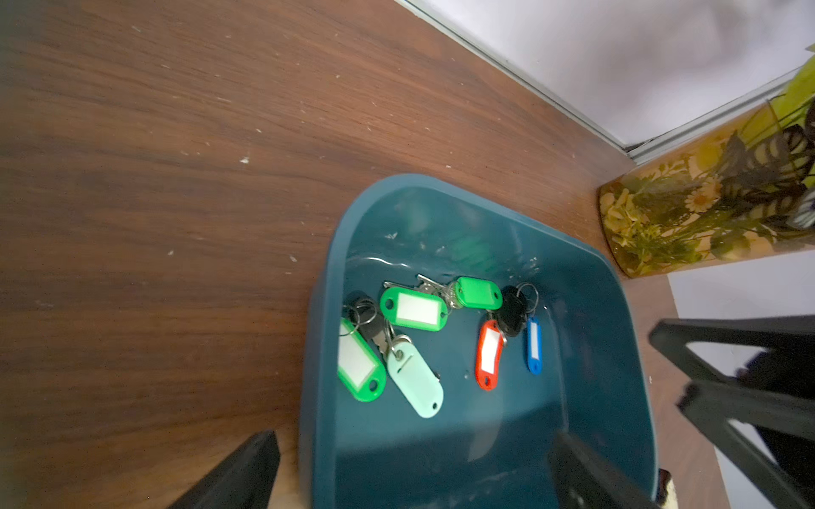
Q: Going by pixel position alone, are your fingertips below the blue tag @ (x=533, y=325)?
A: Yes.
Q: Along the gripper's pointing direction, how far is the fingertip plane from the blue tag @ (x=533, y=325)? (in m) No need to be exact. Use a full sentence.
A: The remaining forward travel before the fingers are even with the blue tag @ (x=533, y=325) is 0.14m.
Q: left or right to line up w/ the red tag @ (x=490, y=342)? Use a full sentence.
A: The side of the gripper that the red tag @ (x=490, y=342) is on is the right.
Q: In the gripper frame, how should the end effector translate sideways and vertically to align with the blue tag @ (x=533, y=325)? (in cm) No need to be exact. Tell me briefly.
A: You'd move 11cm to the right and 6cm down.
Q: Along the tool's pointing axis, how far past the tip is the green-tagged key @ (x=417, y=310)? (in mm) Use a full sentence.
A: Counting only the direction the gripper points, the green-tagged key @ (x=417, y=310) is ahead of the jaw tips by 91mm.
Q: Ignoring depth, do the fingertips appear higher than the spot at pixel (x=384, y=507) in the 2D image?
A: Yes.
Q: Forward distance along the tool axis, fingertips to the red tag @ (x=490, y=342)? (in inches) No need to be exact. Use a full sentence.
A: Depth-wise, along the approach, the red tag @ (x=490, y=342) lies in front of the fingers by 4in.
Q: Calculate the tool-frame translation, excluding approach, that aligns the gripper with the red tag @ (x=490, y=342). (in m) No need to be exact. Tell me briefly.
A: You'd move 0.06m to the right and 0.05m down.
